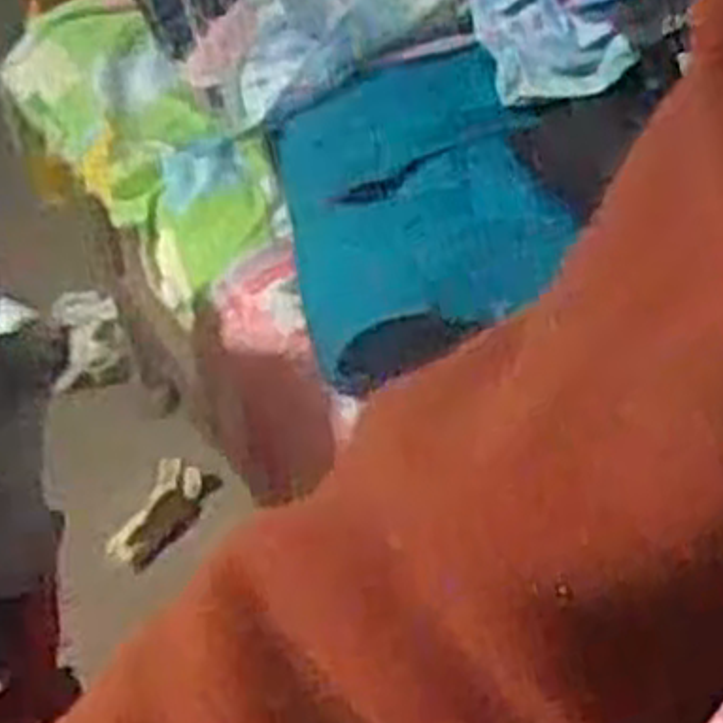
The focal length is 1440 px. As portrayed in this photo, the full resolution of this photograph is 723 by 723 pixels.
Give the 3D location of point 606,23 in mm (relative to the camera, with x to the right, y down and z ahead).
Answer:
(154, -213, 898)

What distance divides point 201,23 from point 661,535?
98.7cm

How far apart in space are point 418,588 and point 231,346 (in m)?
0.646

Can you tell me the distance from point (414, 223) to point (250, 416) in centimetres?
16.9

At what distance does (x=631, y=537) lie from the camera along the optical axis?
0.841 feet

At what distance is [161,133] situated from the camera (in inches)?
44.26

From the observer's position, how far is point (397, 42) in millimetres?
1045

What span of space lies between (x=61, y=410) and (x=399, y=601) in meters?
1.294

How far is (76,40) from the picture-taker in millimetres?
1205

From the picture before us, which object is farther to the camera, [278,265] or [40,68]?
[40,68]

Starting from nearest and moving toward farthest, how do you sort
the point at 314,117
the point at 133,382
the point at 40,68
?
the point at 314,117 → the point at 40,68 → the point at 133,382

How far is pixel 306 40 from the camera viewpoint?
3.492 feet

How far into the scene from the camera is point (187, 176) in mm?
1038

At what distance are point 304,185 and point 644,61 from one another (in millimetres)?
241

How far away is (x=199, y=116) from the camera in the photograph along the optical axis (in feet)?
3.621

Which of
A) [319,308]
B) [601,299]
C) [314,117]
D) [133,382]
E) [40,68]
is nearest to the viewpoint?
[601,299]

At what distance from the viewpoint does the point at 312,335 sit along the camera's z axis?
35.09 inches

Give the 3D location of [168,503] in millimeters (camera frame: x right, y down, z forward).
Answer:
(-173, 130, 1343)

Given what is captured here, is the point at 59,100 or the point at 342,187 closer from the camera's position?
the point at 342,187

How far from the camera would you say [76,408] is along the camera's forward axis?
154.5cm

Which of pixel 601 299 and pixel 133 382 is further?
pixel 133 382

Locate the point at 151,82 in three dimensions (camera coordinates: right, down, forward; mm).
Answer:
(-167, -226, 1204)

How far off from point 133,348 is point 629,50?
754mm
